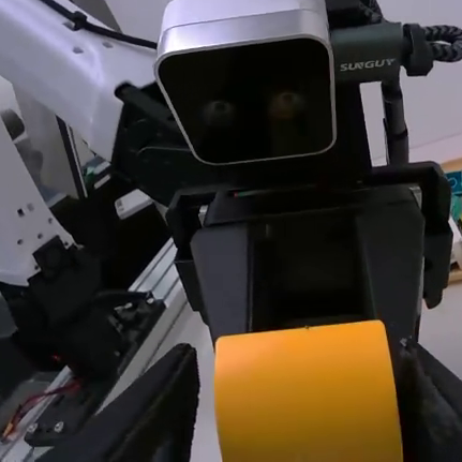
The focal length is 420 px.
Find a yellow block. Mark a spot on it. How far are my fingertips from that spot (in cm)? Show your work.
Where the fingertips would meet: at (295, 363), depth ~ 9.5 cm
Yellow block: at (307, 395), depth ~ 7.1 cm
Ahead = object depth - fingertip depth = 7.1 - 9.5 = -2.4 cm
Right of the fingertips ~ 0.2 cm
Down from the fingertips ~ -0.3 cm
Distance = sqrt(ahead**2 + right**2 + down**2) = sqrt((-2.4)**2 + 0.2**2 + (-0.3)**2) = 2.4 cm
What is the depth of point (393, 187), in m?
0.148
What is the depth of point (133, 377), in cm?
47.7
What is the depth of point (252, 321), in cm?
11.6
